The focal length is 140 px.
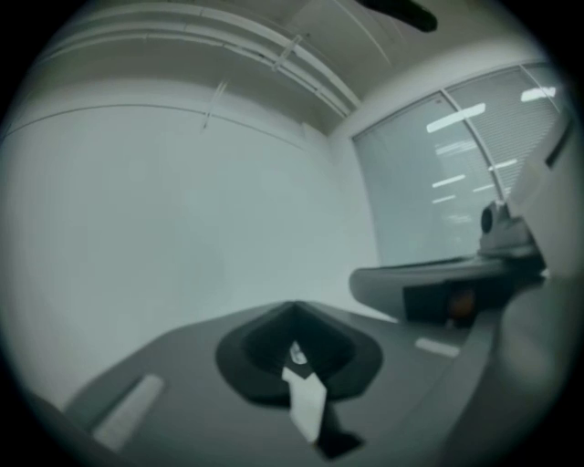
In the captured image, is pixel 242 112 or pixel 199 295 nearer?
pixel 199 295

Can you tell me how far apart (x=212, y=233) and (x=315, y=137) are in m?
1.475

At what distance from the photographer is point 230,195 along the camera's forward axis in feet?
2.329

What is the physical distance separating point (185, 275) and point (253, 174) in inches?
26.79

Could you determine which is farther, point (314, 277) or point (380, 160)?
point (380, 160)

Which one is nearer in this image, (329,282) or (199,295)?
(199,295)

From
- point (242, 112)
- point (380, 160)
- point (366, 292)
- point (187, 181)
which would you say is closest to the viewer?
point (366, 292)

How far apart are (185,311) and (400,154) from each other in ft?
5.936

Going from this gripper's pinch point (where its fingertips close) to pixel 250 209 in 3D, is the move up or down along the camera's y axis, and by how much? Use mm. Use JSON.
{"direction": "up", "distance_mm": 195}

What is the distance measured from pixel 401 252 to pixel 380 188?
580 millimetres

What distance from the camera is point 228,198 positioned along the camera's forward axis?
27.63 inches

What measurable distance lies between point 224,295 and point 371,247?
1156 millimetres

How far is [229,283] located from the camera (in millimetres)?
626

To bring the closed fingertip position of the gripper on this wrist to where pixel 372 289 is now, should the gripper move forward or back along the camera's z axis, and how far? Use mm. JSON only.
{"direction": "back", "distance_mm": 21}

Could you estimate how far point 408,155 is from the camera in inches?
33.86

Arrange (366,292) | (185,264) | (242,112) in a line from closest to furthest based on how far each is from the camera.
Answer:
(366,292)
(185,264)
(242,112)

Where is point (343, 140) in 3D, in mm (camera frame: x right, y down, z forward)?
(584, -1082, 1352)

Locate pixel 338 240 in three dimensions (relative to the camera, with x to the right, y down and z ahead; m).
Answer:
(0.406, 0.060, 1.196)

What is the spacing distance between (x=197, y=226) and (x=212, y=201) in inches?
6.07

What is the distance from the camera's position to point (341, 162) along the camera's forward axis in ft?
4.521

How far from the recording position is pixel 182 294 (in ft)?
1.597

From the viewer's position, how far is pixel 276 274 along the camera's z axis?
789 millimetres

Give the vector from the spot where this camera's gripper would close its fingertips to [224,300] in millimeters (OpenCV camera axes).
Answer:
(-343, 273, 481)

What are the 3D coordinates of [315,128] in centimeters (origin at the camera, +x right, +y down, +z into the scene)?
(28.4, -133.8, 147.6)

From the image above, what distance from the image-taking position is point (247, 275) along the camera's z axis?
689 millimetres

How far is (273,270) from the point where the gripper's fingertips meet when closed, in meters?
0.699

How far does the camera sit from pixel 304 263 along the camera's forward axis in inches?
36.40
